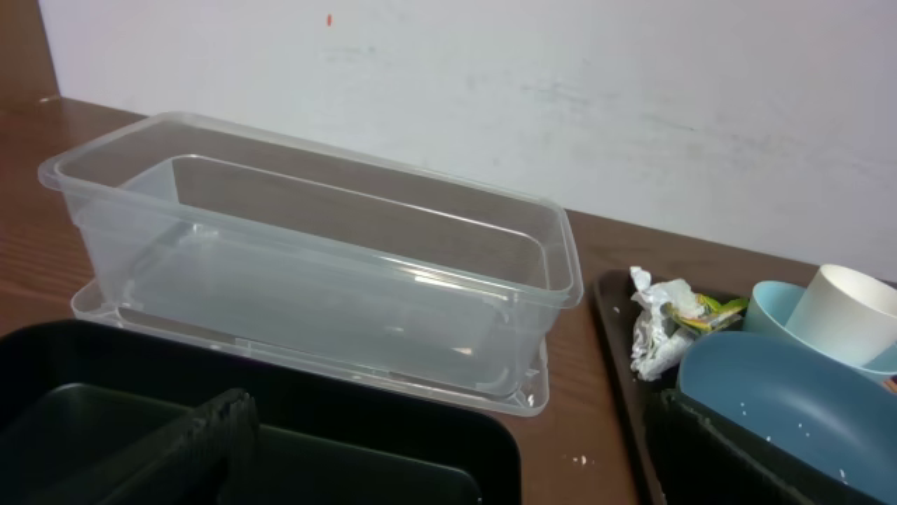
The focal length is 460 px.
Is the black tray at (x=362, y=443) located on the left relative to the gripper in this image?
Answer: Yes
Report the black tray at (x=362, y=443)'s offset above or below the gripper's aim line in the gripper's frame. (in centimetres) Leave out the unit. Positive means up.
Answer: -14.0
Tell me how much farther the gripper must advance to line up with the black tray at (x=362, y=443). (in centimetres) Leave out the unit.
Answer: 11.4
